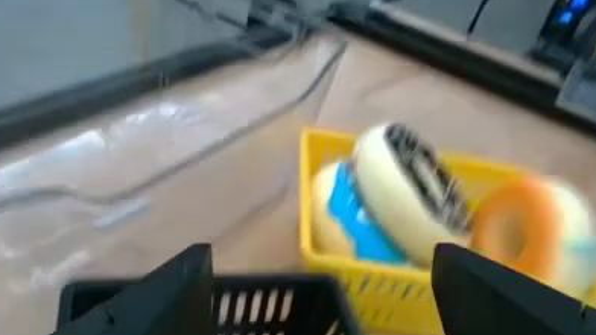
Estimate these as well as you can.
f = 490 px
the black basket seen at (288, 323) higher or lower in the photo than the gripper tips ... Lower
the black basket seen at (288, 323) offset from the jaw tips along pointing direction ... 9 cm
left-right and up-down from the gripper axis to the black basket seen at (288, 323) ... Left 1 cm, down 8 cm
